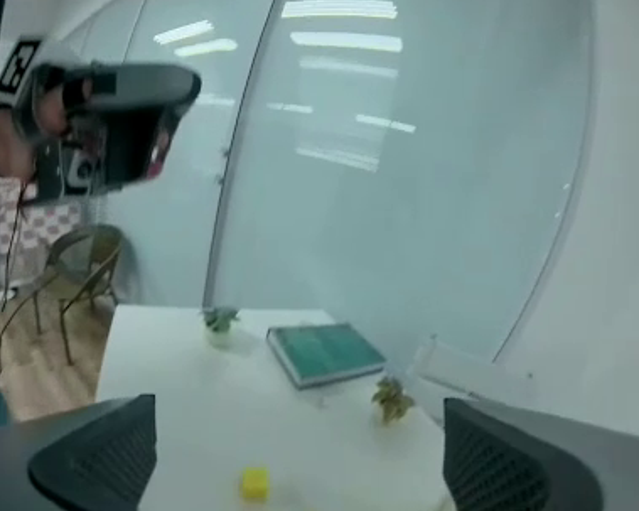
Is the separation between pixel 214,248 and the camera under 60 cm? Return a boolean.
false

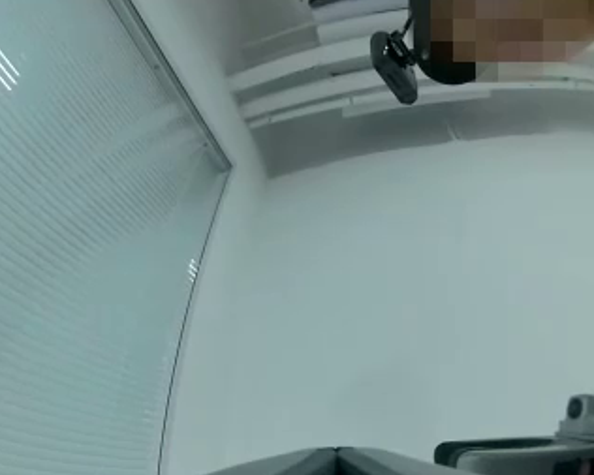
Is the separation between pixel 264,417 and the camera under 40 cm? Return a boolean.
false

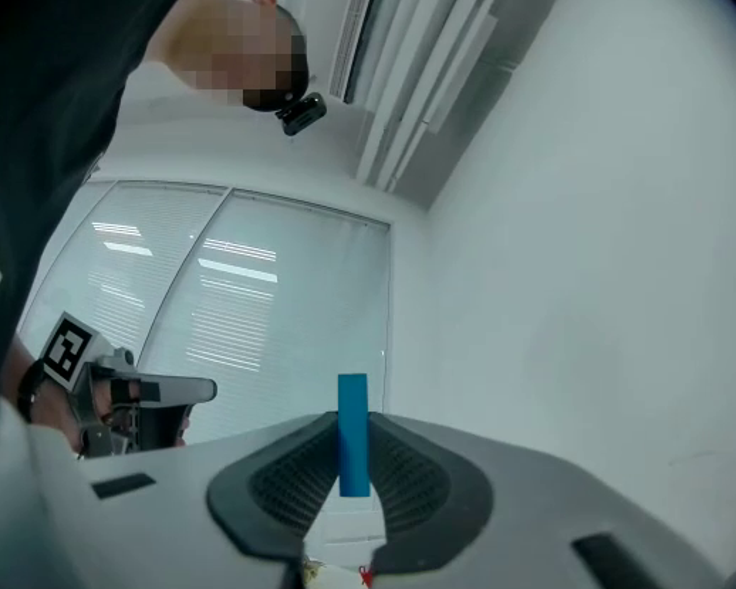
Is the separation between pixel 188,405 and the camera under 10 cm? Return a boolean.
false

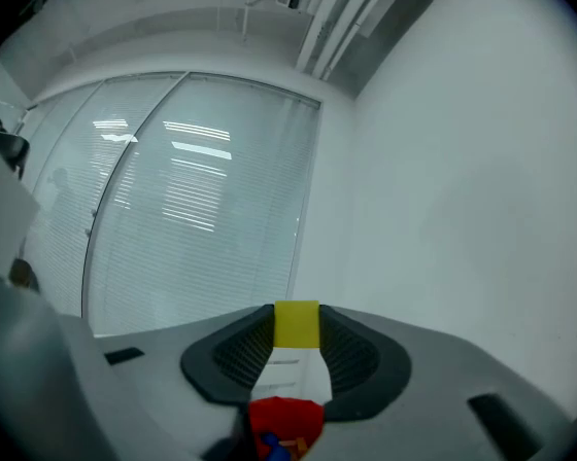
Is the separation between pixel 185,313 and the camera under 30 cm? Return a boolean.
false

